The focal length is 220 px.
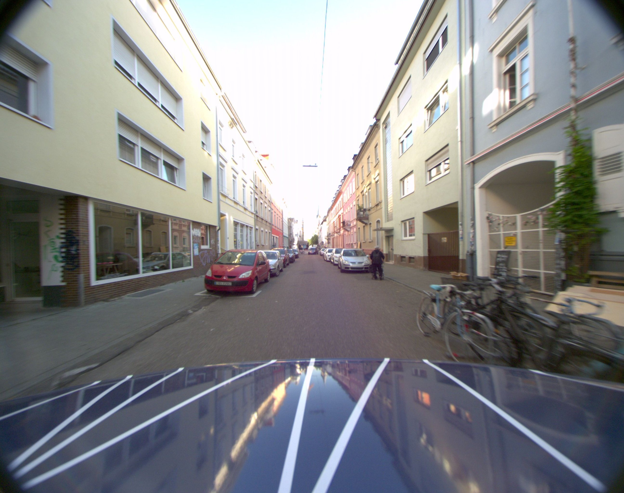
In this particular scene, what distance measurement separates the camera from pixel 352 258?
1322 cm

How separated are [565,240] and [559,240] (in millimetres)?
94

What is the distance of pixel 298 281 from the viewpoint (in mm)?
10645

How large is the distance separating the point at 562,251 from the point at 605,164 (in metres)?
1.87

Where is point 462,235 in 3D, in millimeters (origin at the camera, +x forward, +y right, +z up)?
(8532, 5794, 525)

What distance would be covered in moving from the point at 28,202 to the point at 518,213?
1466 cm

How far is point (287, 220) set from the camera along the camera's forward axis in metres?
55.3

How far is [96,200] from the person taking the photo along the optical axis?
586cm

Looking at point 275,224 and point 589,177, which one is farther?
point 275,224

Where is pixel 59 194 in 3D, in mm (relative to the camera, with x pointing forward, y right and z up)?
(4974, -5756, 1226)

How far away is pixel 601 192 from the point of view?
4.46 m

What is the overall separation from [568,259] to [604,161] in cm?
205

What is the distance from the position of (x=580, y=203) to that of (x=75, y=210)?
11622 mm

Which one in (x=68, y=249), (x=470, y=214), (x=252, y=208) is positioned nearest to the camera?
(x=68, y=249)

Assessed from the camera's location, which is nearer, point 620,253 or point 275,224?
point 620,253

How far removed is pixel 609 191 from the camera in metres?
4.35

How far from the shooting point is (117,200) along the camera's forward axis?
6468 mm

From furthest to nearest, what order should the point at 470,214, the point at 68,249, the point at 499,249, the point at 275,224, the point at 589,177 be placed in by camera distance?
the point at 275,224
the point at 470,214
the point at 499,249
the point at 68,249
the point at 589,177

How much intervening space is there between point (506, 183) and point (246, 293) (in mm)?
9587

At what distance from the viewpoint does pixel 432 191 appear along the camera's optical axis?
10.8 m

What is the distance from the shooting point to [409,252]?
13491mm

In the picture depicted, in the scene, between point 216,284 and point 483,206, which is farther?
point 483,206

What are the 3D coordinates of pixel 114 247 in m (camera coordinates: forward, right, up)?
(11.82, -10.73, 0.10)
